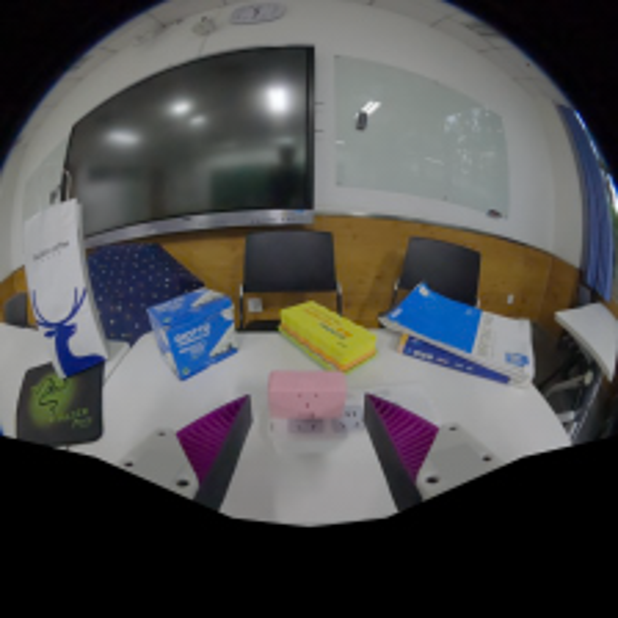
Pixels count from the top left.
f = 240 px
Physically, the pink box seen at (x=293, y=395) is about 2.6 in in length.
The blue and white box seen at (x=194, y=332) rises 3.6 in from the table.
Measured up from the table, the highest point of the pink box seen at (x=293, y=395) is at 3.4 in.
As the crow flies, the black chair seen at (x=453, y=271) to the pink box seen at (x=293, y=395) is 47.3 in.
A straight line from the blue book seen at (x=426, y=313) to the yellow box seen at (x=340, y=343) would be 8.6 in long.
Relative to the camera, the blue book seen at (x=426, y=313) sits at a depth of 17.4 in.
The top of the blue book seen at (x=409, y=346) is 0.7 in above the table.
